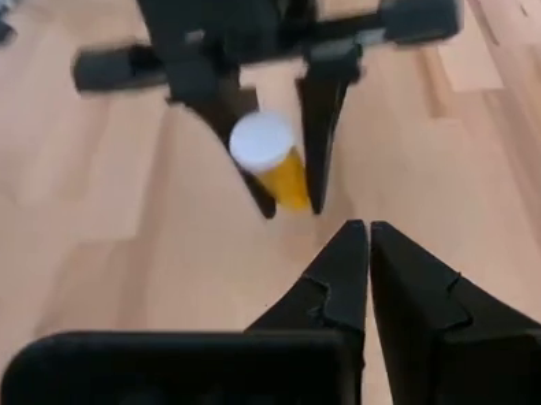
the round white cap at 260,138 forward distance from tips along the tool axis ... 10 centimeters
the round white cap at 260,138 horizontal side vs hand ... left
